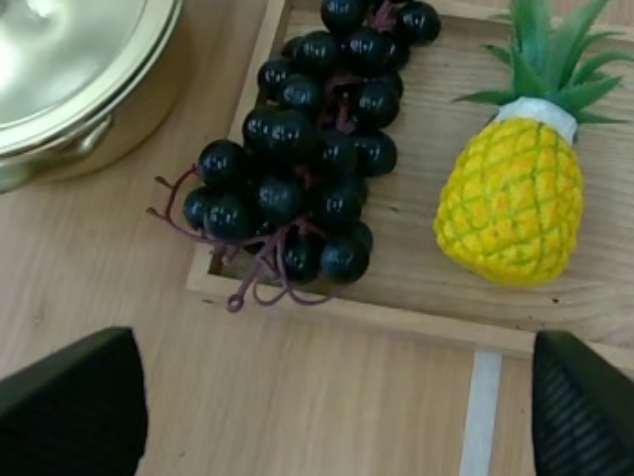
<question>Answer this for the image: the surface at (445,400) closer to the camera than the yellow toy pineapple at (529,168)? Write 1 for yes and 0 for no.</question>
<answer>0</answer>
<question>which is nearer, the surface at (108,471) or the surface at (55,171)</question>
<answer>The surface at (108,471) is closer to the camera.</answer>
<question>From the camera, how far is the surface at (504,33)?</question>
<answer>33.0 centimeters from the camera.</answer>
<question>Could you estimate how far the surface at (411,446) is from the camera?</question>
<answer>Roughly 30.5 centimeters.</answer>
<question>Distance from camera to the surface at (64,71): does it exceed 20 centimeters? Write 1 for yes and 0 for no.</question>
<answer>1</answer>
